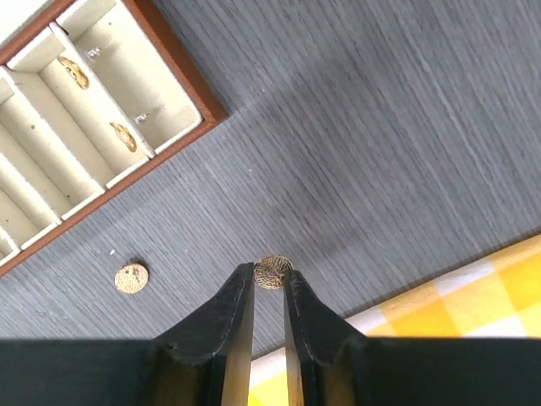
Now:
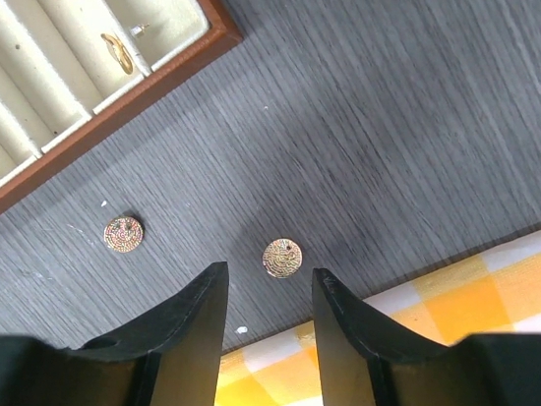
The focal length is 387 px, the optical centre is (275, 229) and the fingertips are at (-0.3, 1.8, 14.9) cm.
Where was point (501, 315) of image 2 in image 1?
[452, 329]
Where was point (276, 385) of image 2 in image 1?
[272, 396]
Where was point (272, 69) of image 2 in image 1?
[254, 139]
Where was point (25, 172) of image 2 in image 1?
[47, 236]
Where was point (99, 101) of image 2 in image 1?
[111, 177]
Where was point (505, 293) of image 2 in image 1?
[453, 312]
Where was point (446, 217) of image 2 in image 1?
[403, 252]
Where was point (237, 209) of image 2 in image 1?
[229, 253]
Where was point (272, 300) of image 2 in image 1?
[263, 326]
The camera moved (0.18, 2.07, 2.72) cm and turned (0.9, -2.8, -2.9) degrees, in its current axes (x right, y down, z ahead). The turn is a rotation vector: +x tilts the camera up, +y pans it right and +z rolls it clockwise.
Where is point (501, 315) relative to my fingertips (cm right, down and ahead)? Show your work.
Match in image 1: (452, 329)
Lens distortion: small
With the camera's turn undone = (452, 329) rotated by (-0.9, 2.8, 2.9) degrees = (471, 348)
Shift in y = 348 − 315 = 33 px
Pixels from centre = 348 − 229 = 119 px
Depth = (focal length × move down − pixels from centre × move ahead) / shift = (387 × 2.07 − 119 × 2.72) / 33 = (801.09 − 323.68) / 33 = 477.41 / 33 = 14.5 cm
Right of the camera = (x − centre x) × depth / focal length = (501 − 275) × 14.5 / 387 = 8.5 cm
Down from the camera = (y − centre y) × depth / focal length = (315 − 229) × 14.5 / 387 = 3.2 cm
Offset = (right, down, depth) − fingertips = (8.5, 3.2, 14.5) − (-0.3, 1.8, 14.9) = (8.8, 1.4, -0.4) cm
Between the fingers? no
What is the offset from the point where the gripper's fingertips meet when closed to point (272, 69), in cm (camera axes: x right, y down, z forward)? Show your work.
Match in image 1: (254, 139)
Lens distortion: small
With the camera's turn undone = (254, 139) rotated by (-0.9, 2.8, 2.9) degrees = (277, 145)
Shift in y = 145 − 69 = 76 px
Pixels from centre = 145 − 229 = -84 px
Depth = (focal length × move down − pixels from centre × move ahead) / shift = (387 × 2.07 − (-84) × 2.72) / 76 = (801.09 − (-228.48)) / 76 = 1029.57 / 76 = 13.5 cm
Right of the camera = (x − centre x) × depth / focal length = (272 − 275) × 13.5 / 387 = -0.1 cm
Down from the camera = (y − centre y) × depth / focal length = (69 − 229) × 13.5 / 387 = -5.6 cm
Offset = (right, down, depth) − fingertips = (-0.1, -5.6, 13.5) − (-0.3, 1.8, 14.9) = (0.2, -7.4, -1.4) cm
Between the fingers? no
